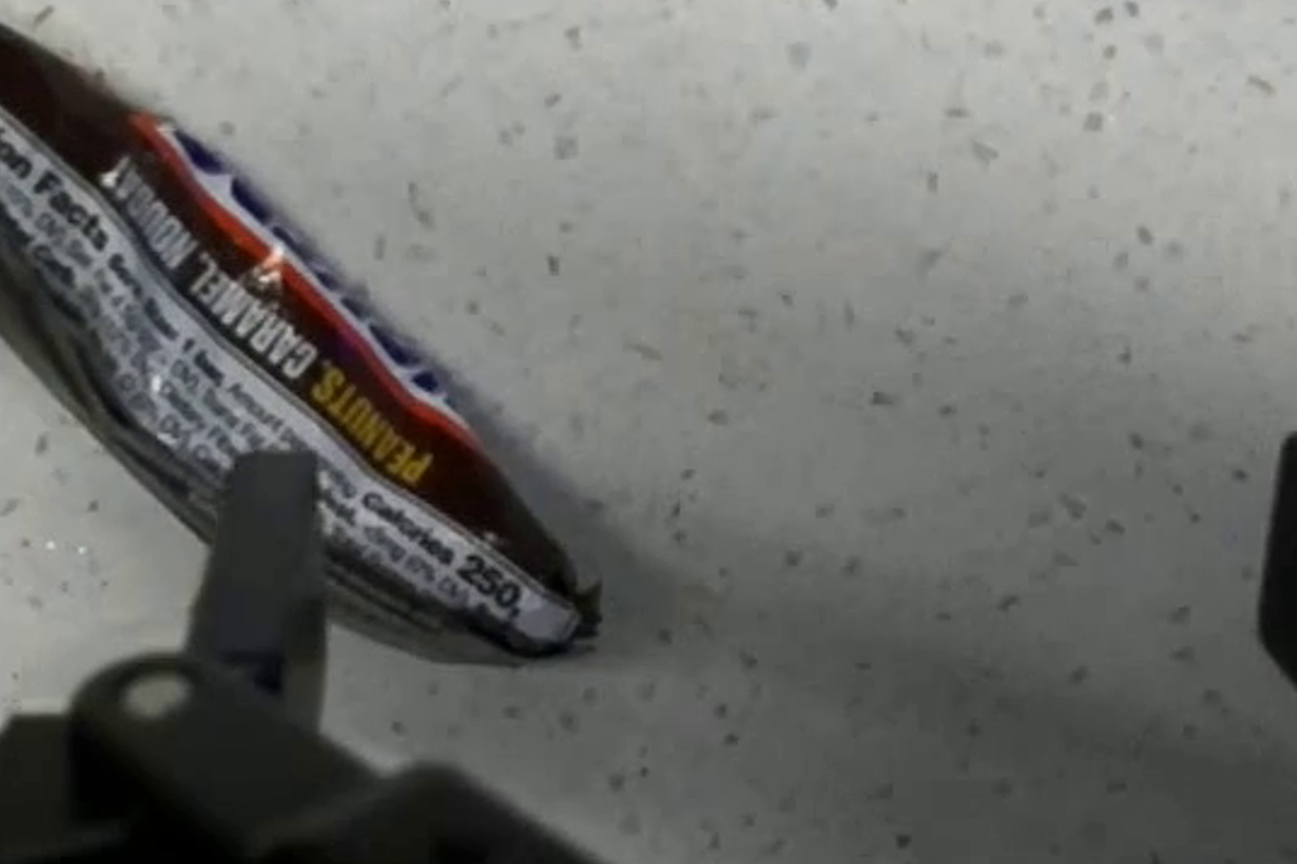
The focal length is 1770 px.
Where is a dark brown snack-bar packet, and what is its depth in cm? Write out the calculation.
Location: (216, 349)
Endpoints: (101, 438), (301, 237)
Size in pixels = √((301 − 101)² + (438 − 237)²) = 284 px
Real size ≈ 3.8 cm
Depth = focal length × real size ÷ size in pixels = 1770 × 3.8 ÷ 284 = 23.7 cm
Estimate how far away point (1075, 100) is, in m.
0.24
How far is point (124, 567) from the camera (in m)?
0.27
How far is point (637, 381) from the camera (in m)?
0.25
